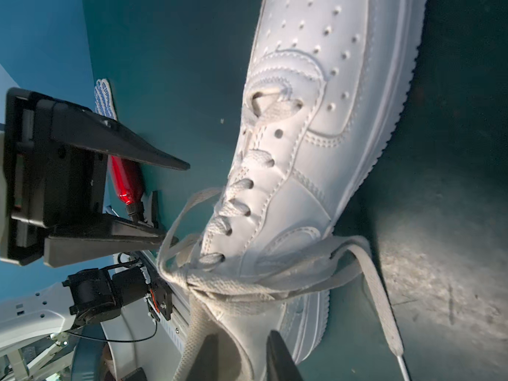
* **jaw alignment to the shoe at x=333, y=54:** right: 4.0 cm and up: 9.2 cm
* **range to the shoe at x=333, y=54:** 10.1 cm
